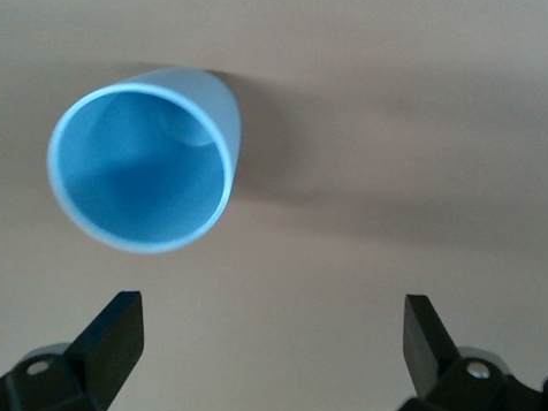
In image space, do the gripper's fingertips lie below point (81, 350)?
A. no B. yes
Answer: A. no
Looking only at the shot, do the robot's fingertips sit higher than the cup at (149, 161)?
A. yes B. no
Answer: B. no
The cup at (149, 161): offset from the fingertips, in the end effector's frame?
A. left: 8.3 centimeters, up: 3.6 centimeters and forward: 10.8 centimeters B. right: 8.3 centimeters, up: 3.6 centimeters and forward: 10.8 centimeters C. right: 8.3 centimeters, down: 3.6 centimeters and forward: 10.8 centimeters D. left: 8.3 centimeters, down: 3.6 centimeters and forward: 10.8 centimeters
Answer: A. left: 8.3 centimeters, up: 3.6 centimeters and forward: 10.8 centimeters
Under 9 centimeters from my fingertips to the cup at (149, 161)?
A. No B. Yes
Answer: A. No
